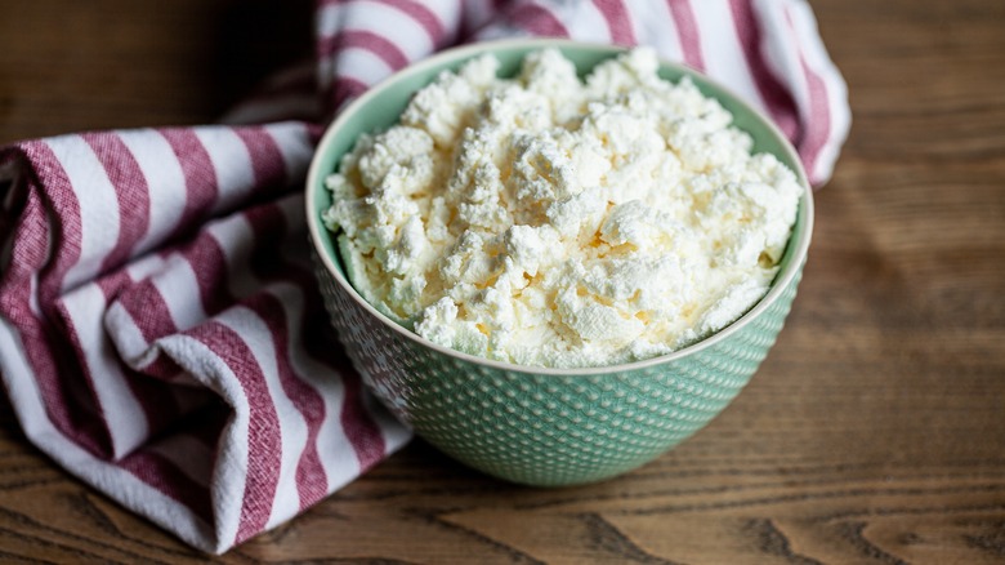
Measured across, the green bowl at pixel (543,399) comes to 13.3 centimetres.
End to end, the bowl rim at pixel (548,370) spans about 15.2 centimetres.
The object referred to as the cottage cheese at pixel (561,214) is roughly 13.7 centimetres long.
